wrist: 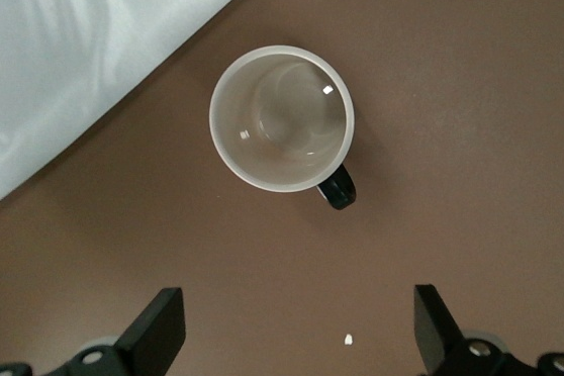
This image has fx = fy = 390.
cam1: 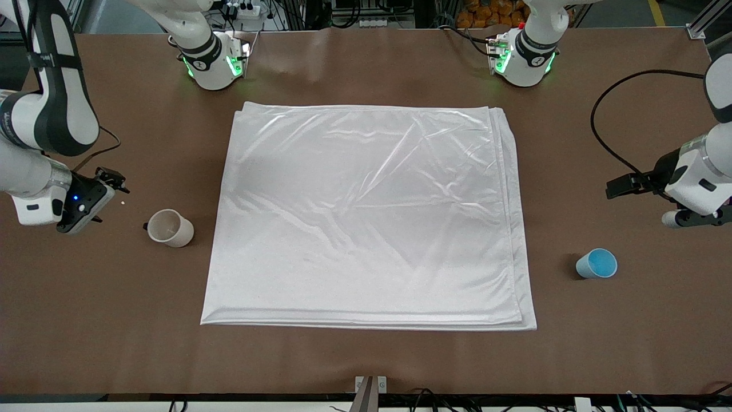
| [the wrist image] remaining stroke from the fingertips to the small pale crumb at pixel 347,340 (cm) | 18.6 |
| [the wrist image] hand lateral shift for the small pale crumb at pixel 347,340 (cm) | right 3.3 |
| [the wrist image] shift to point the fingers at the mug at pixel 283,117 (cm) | left 2.4, then up 6.6 |
